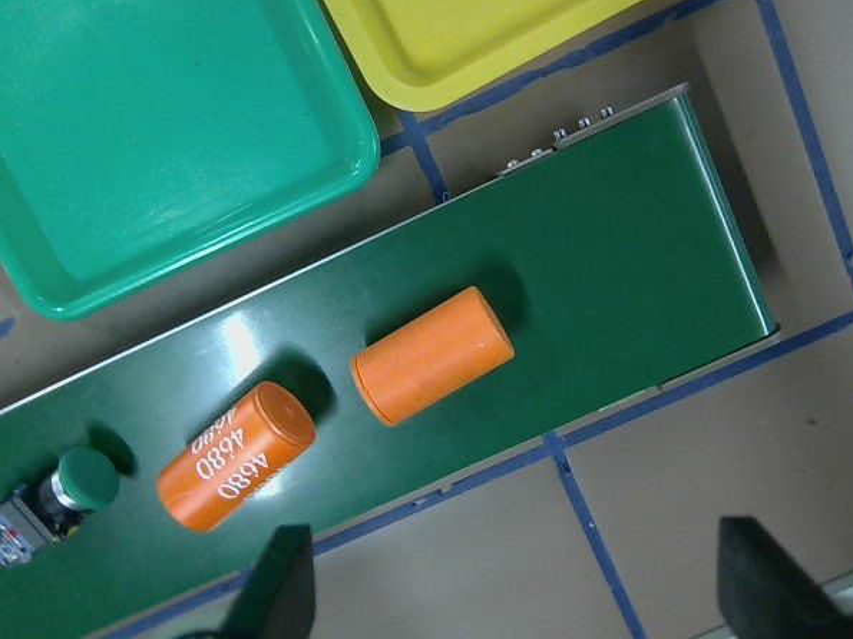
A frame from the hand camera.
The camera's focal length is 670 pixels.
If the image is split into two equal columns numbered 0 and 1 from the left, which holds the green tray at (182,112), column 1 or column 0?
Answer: column 0
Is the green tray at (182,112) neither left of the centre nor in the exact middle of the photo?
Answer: no
